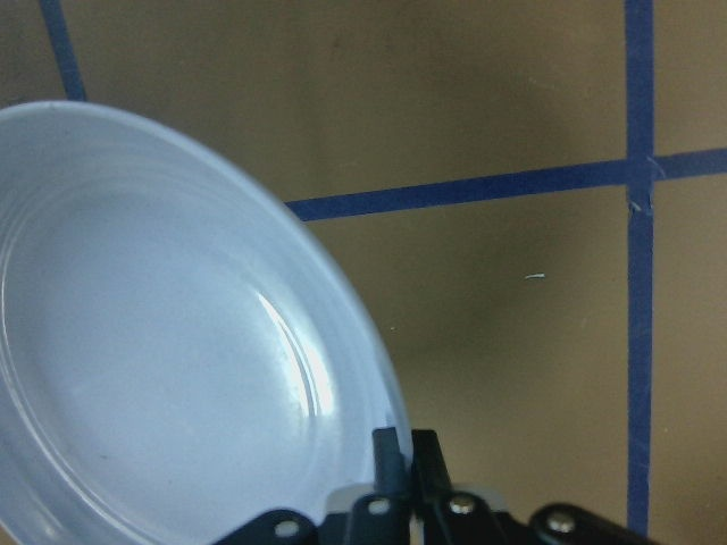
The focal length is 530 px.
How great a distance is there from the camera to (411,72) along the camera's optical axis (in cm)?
21.4

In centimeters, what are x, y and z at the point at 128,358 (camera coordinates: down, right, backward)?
(3.4, -9.4, -21.0)

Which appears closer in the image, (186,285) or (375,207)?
(186,285)

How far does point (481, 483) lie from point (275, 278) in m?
0.165

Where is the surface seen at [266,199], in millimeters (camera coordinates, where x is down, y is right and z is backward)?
(-23, -31, -163)

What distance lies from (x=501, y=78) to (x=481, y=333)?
110 mm

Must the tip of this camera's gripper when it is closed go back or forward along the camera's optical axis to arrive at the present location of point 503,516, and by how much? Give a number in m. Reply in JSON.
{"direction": "back", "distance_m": 0.045}

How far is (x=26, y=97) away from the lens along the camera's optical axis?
0.246m

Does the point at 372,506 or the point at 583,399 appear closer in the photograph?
the point at 372,506

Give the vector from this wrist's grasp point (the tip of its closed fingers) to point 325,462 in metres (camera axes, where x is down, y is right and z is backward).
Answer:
(0.010, -0.026, -0.028)

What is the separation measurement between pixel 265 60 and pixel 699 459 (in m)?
0.266

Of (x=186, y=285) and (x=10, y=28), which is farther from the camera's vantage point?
(x=10, y=28)

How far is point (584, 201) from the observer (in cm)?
21.8

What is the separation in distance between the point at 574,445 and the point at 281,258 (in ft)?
0.576

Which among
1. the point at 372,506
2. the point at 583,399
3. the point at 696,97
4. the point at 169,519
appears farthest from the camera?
the point at 583,399

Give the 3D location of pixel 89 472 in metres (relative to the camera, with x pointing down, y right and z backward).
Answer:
(0.087, -0.120, -0.229)

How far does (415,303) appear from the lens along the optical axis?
0.245 metres

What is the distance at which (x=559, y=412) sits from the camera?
250 mm

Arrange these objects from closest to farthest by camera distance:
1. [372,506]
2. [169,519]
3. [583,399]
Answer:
[372,506] → [169,519] → [583,399]

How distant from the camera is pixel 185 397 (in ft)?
0.689

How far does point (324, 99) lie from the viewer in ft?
0.733

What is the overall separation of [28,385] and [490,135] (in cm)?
21.7

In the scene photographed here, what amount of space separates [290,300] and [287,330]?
13mm

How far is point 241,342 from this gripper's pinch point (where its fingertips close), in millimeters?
77

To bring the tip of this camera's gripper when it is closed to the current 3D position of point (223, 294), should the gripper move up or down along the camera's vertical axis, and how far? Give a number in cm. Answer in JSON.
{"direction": "up", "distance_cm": 4.9}

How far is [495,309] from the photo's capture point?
239 mm

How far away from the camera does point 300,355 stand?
184 mm
